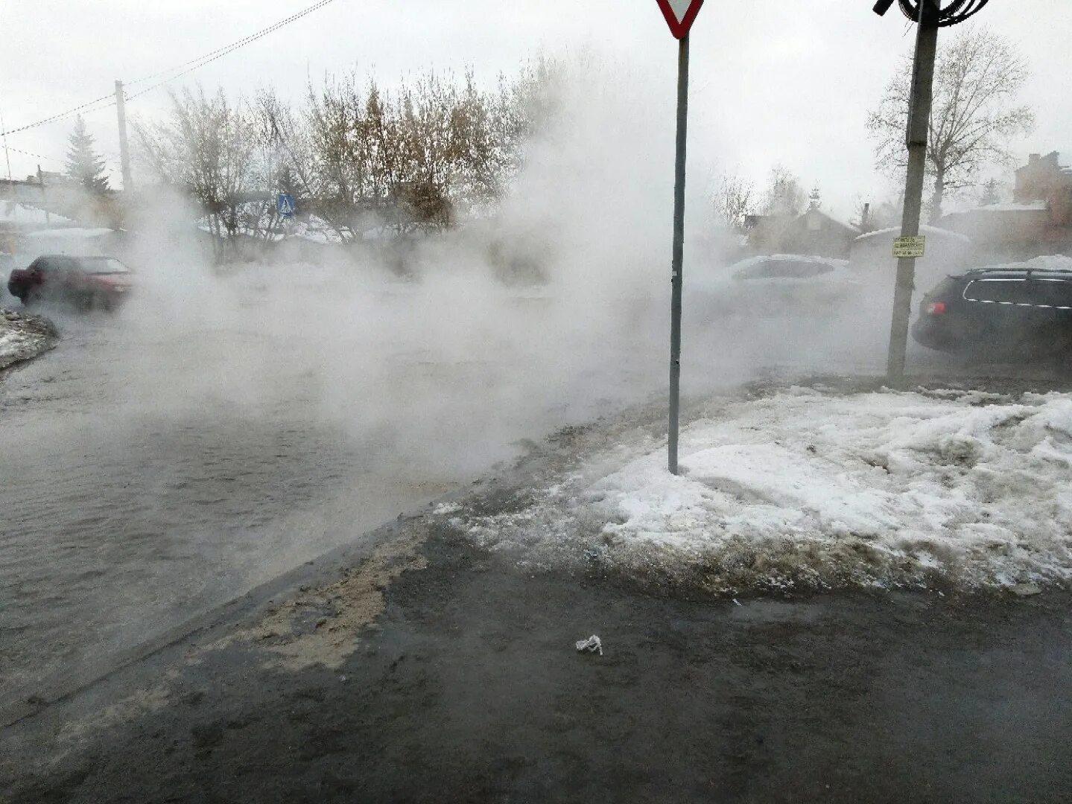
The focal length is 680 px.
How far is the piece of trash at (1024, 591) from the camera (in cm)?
288.7
